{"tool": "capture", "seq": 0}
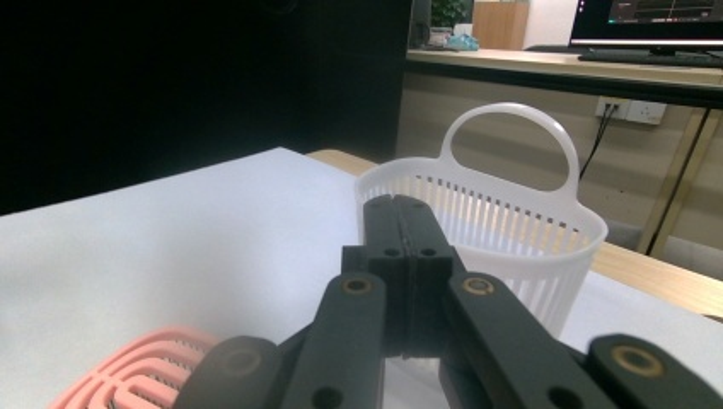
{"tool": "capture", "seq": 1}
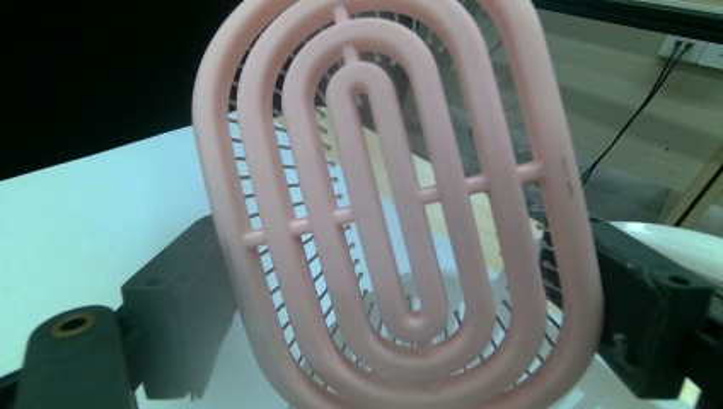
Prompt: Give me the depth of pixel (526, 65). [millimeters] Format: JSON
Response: {"result_mm": 67}

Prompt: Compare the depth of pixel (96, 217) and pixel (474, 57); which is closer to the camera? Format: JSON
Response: {"result": "pixel (474, 57)"}

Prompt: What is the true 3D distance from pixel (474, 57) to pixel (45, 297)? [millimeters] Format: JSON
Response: {"result_mm": 277}

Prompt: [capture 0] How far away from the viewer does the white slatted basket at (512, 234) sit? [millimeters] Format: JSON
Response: {"result_mm": 238}

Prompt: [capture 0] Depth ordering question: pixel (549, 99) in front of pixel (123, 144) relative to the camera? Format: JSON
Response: {"result": false}

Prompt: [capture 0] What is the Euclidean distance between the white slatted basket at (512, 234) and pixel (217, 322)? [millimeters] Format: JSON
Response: {"result_mm": 205}

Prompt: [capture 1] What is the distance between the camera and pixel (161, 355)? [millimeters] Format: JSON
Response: {"result_mm": 63}

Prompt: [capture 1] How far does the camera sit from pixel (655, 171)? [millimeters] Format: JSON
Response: {"result_mm": 1106}

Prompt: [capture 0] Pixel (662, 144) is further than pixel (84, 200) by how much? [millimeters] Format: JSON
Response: {"result_mm": 698}

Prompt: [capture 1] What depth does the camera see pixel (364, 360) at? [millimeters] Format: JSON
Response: {"result_mm": 74}

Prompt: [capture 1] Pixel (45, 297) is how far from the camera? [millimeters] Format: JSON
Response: {"result_mm": 223}

